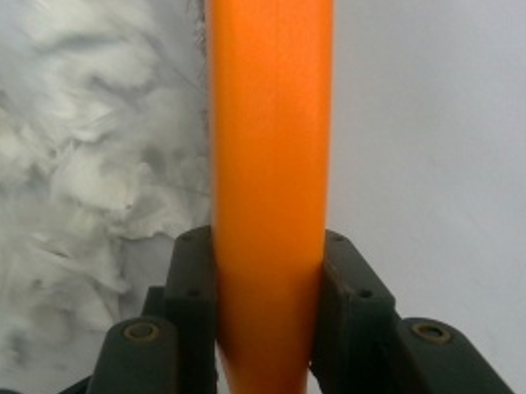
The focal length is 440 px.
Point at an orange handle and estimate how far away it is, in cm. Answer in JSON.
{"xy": [268, 200], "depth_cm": 8.3}
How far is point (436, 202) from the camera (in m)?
0.165
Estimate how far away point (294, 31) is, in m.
0.076
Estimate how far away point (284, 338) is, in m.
0.090
